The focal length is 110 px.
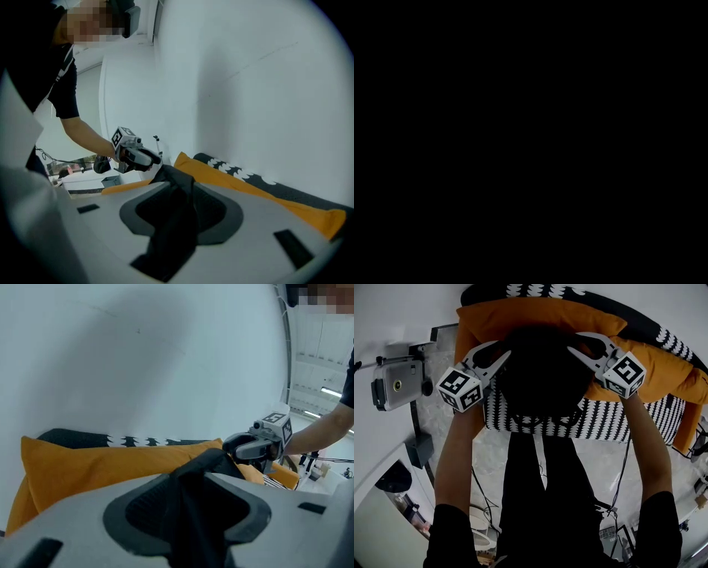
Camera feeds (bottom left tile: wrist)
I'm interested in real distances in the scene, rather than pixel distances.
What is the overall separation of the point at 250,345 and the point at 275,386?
1.414 m

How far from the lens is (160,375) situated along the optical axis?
0.310 metres

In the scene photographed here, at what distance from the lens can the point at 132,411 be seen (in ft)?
0.982

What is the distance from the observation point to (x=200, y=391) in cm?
42.3

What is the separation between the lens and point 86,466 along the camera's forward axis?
14.4 centimetres

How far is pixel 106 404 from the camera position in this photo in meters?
0.253

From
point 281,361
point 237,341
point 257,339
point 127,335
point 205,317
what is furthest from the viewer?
point 281,361

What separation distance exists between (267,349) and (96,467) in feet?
4.680

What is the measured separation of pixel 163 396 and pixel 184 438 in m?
0.199

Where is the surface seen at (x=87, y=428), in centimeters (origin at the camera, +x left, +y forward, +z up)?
(21.7, 24.0, -0.8)

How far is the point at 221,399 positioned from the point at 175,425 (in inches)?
11.34

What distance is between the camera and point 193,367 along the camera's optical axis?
36.7 cm

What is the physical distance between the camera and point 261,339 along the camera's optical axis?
2.108ft

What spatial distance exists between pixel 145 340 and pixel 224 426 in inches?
22.86

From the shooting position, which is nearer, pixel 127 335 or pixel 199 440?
pixel 127 335

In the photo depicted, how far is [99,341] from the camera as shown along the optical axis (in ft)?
0.617

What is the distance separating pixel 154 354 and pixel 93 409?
8.27 inches

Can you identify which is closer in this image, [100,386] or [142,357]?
[100,386]

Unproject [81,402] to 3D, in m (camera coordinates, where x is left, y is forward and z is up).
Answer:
(0.219, 0.216, 0.052)

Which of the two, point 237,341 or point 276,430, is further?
point 237,341

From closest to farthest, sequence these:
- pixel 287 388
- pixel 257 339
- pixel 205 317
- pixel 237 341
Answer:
1. pixel 205 317
2. pixel 237 341
3. pixel 257 339
4. pixel 287 388

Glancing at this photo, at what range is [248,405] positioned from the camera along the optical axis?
0.807 metres

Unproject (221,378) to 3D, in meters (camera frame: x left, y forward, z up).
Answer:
(-0.207, 0.479, 0.221)
